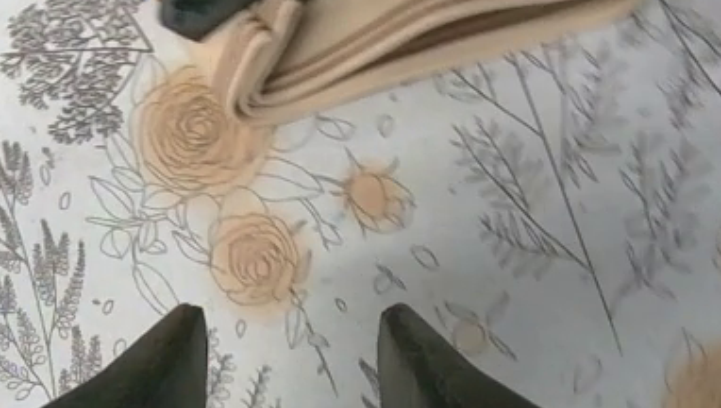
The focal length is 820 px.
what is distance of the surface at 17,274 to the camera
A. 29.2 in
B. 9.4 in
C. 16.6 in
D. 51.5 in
B. 9.4 in
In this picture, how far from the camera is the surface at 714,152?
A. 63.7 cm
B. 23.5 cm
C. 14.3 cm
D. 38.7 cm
B. 23.5 cm
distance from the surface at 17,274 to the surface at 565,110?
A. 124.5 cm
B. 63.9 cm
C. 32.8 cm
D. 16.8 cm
D. 16.8 cm
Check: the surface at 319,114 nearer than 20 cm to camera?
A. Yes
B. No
B. No
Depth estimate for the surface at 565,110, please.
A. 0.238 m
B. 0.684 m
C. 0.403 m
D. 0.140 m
A. 0.238 m
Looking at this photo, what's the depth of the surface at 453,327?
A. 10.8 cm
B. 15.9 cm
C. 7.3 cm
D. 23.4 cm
D. 23.4 cm
